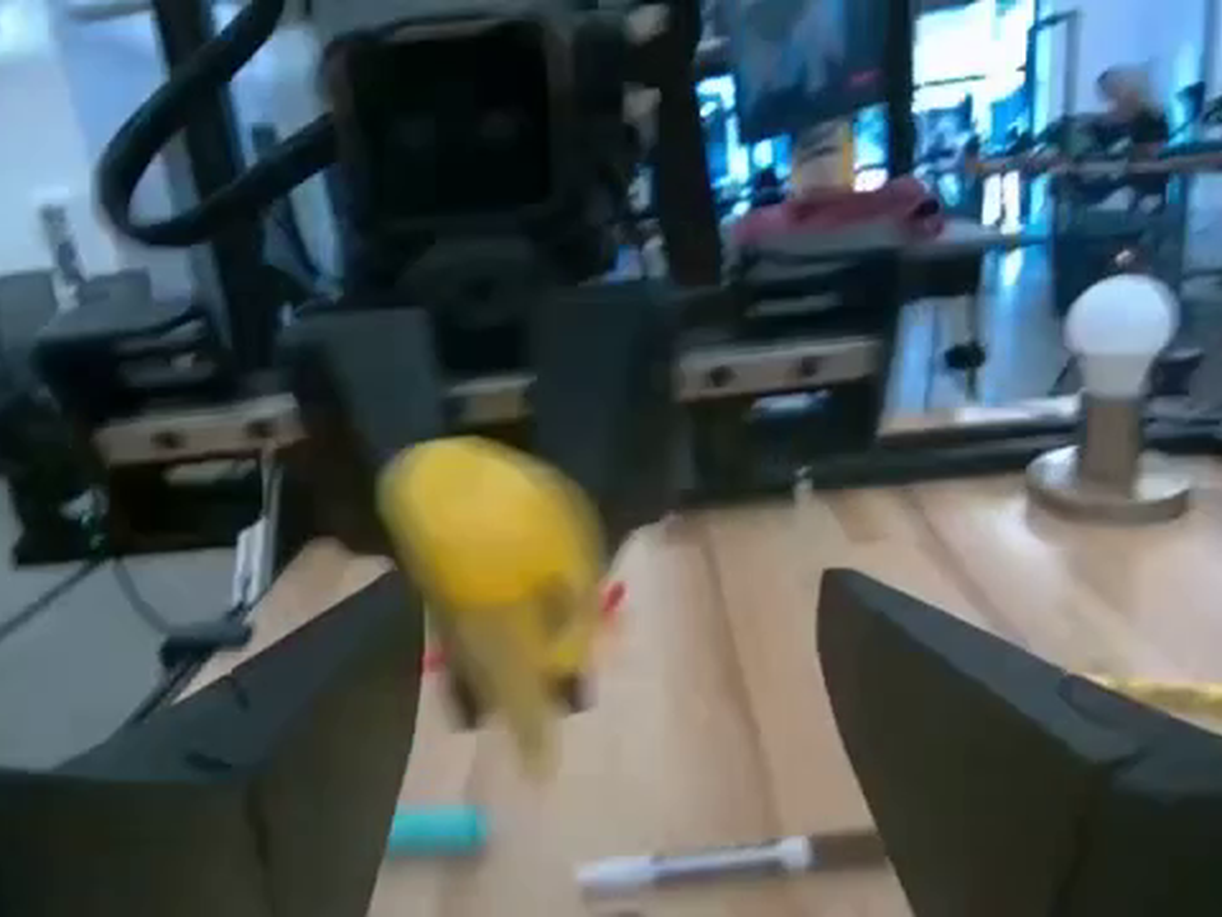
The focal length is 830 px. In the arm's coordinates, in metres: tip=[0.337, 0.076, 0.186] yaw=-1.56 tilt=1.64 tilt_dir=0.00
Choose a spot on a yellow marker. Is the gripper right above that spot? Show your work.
Yellow marker: at (487, 566)
Where the gripper would land: below the image
Error right in the image ≈ -0.018 m
Error up in the image ≈ 0.001 m
Image right, in the arm's axes = (cos(yaw), sin(yaw)) = (cos(-1.56), sin(-1.56)) = (0.011, -1.000)
Image up, in the arm's axes = (-sin(yaw), cos(yaw)) = (1.000, 0.011)
Move = error right × image right + error up × image up = -0.018 × (0.011, -1.000) + 0.001 × (1.000, 0.011) = (0.001, 0.018) m
Goal = tip + move = (0.337, 0.076) + (0.001, 0.018) = (0.338, 0.094) m
Length of the move = √(0.001² + 0.018²) = 0.018 m
Lined up (within 0.02 m)? 0.018 < 0.02, so yes
